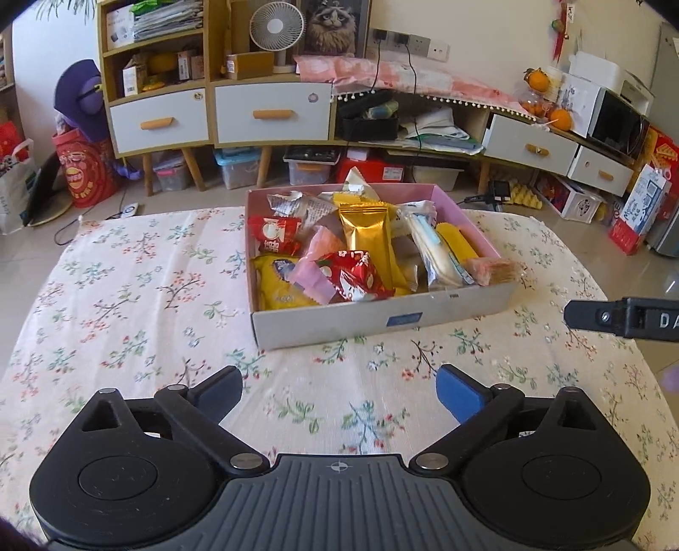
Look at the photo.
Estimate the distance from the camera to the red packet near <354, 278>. 22.1 centimeters
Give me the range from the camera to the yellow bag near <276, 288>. 26.0 centimeters
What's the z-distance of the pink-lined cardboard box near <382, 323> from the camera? 25.8 centimeters
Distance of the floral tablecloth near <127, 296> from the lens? 28.0 centimeters
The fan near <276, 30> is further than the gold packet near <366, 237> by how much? 46.4 centimeters
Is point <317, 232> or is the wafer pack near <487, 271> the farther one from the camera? Point <317, 232>
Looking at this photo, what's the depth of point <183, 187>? 102.5 centimeters
